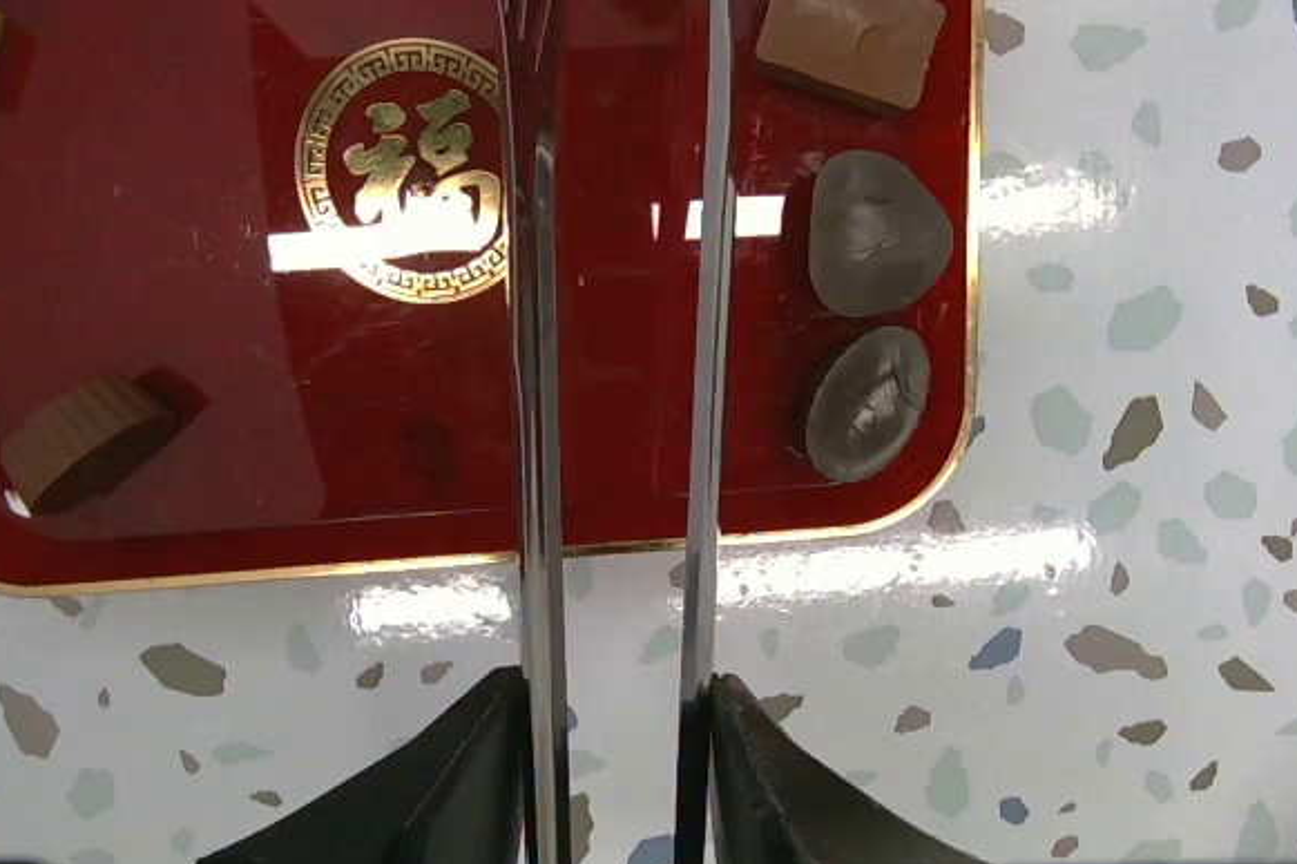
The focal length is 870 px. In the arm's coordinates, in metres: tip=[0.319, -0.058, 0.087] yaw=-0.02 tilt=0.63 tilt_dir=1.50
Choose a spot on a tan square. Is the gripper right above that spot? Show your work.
Tan square: pixel (860, 50)
Where the gripper would land: (616, 579)
Offset right in the picture ≈ 0.051 m
Offset up in the picture ≈ 0.116 m
Picture right, in the arm's axes = (cos(yaw), sin(yaw)) = (cos(-0.02), sin(-0.02)) = (1.000, -0.020)
Picture up, in the arm's axes = (-sin(yaw), cos(yaw)) = (0.020, 1.000)
Move = offset right × picture right + offset up × picture up = 0.051 × (1.000, -0.020) + 0.116 × (0.020, 1.000) = (0.053, 0.115) m
New position = tip + move = (0.319, -0.058) + (0.053, 0.115) = (0.372, 0.057) m
Distance to move = √(0.053² + 0.115²) = 0.127 m
Lined up (within 0.02 m)? 0.127 ≥ 0.02, so no
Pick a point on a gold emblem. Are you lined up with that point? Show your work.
Gold emblem: pixel (409, 217)
Where the gripper would land: (616, 579)
Offset right in the picture ≈ -0.046 m
Offset up in the picture ≈ 0.085 m
Picture right, in the arm's axes = (cos(yaw), sin(yaw)) = (cos(-0.02), sin(-0.02)) = (1.000, -0.020)
Picture up, in the arm's axes = (-sin(yaw), cos(yaw)) = (0.020, 1.000)
Move = offset right × picture right + offset up × picture up = -0.046 × (1.000, -0.020) + 0.085 × (0.020, 1.000) = (-0.044, 0.086) m
New position = tip + move = (0.319, -0.058) + (-0.044, 0.086) = (0.275, 0.028) m
Distance to move = √((-0.044)² + 0.086²) = 0.097 m
Lined up (within 0.02 m)? 0.097 ≥ 0.02, so no
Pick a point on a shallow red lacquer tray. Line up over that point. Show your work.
Shallow red lacquer tray: pixel (121, 195)
Where the gripper would land: (616, 579)
Offset right in the picture ≈ -0.109 m
Offset up in the picture ≈ 0.089 m
Picture right, in the arm's axes = (cos(yaw), sin(yaw)) = (cos(-0.02), sin(-0.02)) = (1.000, -0.020)
Picture up, in the arm's axes = (-sin(yaw), cos(yaw)) = (0.020, 1.000)
Move = offset right × picture right + offset up × picture up = -0.109 × (1.000, -0.020) + 0.089 × (0.020, 1.000) = (-0.107, 0.091) m
New position = tip + move = (0.319, -0.058) + (-0.107, 0.091) = (0.212, 0.033) m
Distance to move = √((-0.107)² + 0.091²) = 0.140 m
Already lined up (within 0.02 m)? 0.140 ≥ 0.02, so no
